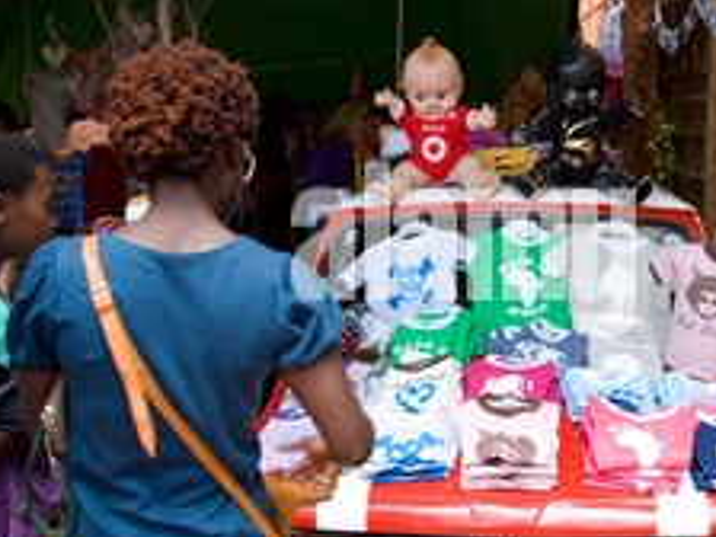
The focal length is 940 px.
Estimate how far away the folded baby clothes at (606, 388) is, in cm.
307.6
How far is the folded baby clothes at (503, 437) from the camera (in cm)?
269.1
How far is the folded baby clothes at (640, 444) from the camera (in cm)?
265.6
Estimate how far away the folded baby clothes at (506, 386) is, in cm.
313.4
